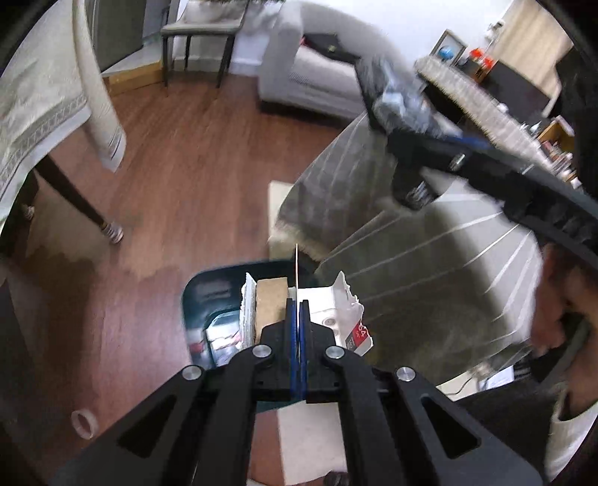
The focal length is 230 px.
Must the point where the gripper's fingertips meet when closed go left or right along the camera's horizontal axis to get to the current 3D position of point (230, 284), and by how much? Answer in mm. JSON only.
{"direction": "left", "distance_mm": 126}

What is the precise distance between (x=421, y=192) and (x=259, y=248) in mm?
620

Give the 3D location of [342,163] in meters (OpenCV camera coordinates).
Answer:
(0.061, -0.115, 0.295)

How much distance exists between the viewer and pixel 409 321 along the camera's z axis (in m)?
0.288

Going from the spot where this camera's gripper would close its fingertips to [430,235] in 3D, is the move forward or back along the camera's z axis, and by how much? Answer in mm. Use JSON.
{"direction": "forward", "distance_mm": 49}

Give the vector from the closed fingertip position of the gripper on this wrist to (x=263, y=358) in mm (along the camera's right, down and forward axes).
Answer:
(-12, 5, -55)

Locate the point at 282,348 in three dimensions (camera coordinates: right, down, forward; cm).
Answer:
(-0.6, 4.1, 8.6)

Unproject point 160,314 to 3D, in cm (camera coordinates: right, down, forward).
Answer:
(-36.5, 17.8, 51.5)

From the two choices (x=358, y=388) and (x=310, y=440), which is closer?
(x=358, y=388)

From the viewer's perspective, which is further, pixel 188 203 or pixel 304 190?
pixel 188 203

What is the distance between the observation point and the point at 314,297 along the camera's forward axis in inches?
5.41

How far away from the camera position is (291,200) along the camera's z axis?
1.416 feet

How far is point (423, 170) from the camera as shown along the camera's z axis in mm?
96

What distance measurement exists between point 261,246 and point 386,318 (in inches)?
19.73

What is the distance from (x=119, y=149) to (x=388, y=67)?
0.465 meters

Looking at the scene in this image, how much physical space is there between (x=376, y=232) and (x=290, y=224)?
257 millimetres

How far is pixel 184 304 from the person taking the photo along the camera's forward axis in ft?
1.007

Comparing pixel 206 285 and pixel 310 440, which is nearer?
pixel 206 285

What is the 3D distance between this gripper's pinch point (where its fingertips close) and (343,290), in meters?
0.032

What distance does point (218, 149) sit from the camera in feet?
2.755

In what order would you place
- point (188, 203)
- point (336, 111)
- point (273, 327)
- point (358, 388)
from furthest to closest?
point (336, 111)
point (188, 203)
point (273, 327)
point (358, 388)

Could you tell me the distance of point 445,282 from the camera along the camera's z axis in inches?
7.06

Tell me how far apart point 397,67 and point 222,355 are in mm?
589

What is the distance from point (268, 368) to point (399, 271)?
0.592ft

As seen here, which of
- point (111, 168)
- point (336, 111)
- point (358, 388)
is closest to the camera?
point (358, 388)

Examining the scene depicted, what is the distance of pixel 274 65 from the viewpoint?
30.54 inches

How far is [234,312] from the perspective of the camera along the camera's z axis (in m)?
0.566
